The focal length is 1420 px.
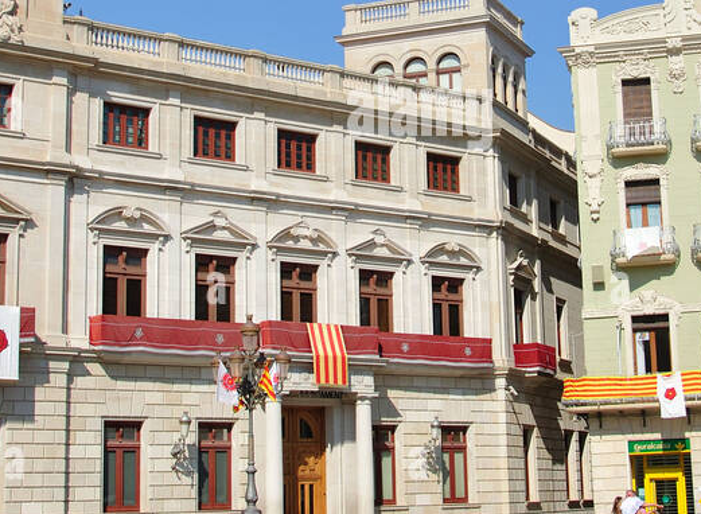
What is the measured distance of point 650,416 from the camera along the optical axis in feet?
135

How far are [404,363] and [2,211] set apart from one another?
41.1 ft

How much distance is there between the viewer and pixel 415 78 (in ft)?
159

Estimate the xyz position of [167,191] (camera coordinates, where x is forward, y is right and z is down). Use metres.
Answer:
(39.75, -5.06, -1.82)

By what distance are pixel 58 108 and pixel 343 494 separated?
13418 mm

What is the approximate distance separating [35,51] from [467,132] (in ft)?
47.8

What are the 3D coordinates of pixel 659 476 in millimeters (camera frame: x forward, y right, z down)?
(41433, 9003, 6388)

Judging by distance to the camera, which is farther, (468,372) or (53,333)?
(468,372)

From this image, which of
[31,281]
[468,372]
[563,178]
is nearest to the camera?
[31,281]

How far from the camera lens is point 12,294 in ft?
121

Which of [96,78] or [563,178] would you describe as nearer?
[96,78]

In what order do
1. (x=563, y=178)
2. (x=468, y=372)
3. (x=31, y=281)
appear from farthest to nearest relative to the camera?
(x=563, y=178)
(x=468, y=372)
(x=31, y=281)

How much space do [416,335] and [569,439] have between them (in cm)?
1027

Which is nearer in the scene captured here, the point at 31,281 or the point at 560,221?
the point at 31,281

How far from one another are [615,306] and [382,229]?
741 centimetres

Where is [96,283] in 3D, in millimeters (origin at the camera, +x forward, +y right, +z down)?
(38314, -6736, 679)

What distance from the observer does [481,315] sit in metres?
45.4

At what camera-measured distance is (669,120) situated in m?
42.2

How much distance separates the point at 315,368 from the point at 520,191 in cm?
1237

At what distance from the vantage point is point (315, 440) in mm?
41358

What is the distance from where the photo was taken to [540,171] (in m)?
50.7

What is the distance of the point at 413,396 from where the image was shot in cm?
4294

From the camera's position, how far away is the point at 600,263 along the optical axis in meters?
42.4
